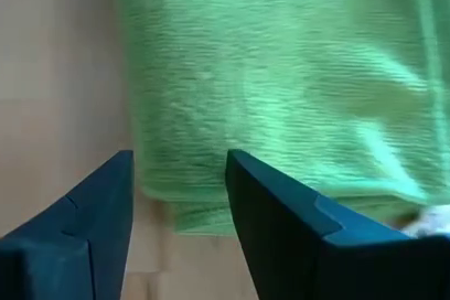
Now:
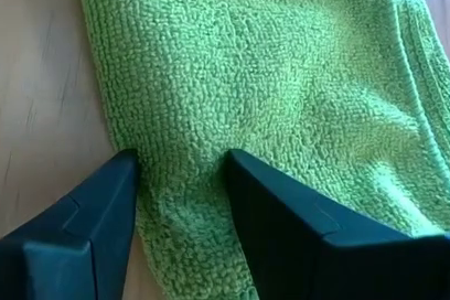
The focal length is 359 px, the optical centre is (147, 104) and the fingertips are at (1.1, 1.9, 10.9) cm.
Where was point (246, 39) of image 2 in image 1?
[254, 3]
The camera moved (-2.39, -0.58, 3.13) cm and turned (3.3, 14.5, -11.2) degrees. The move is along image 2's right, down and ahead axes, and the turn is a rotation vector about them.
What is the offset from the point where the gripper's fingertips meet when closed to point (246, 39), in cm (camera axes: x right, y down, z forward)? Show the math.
Same point in image 1: (254, 3)
Lens distortion: small
Corrected for the turn = (254, 3) rotated by (-3.3, -14.5, 11.2) degrees = (174, 42)
Parallax in x = 174 − 246 = -72 px
Pixels from centre = 174 − 147 = 27 px
Depth = (focal length × move right − pixels from centre × move ahead) / parallax = (359 × (-2.39) − 27 × 3.13) / (-72) = (-858.01 − 84.51) / (-72) = -942.52 / (-72) = 13.1 cm
Right of the camera = (x − centre x) × depth / focal length = (246 − 147) × 13.1 / 359 = 3.6 cm
Down from the camera = (y − centre y) × depth / focal length = (39 − 104) × 13.1 / 359 = -2.4 cm
From the fingertips = (right, down, depth) − fingertips = (3.6, -2.4, 13.1) − (1.1, 1.9, 10.9) = (2.5, -4.3, 2.2) cm
Is that point where the fingertips would close? no
